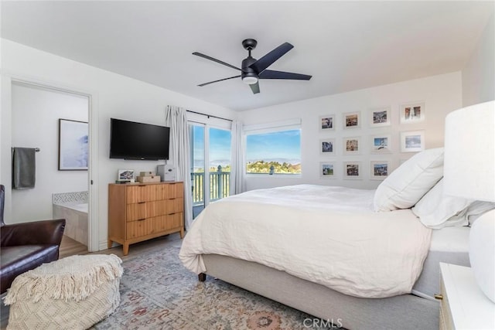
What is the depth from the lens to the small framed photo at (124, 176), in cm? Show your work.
Opposite edges: (117, 176), (133, 176)
Actual size parallel to the image plane: about 24.3 cm
Apparent size = 133 - 117 = 16 px
Focal length: about 230 px
Distance = focal length * actual size / apparent size = 230 * 24.3 / 16 = 349.3 cm
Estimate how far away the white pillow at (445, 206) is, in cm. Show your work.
Opposite edges: (426, 193), (464, 224)
Actual size parallel to the image plane: about 28.2 cm
Apparent size = sqrt((464 - 426)^2 + (224 - 193)^2) = 49 px
Distance = focal length * actual size / apparent size = 230 * 28.2 / 49 = 132.4 cm
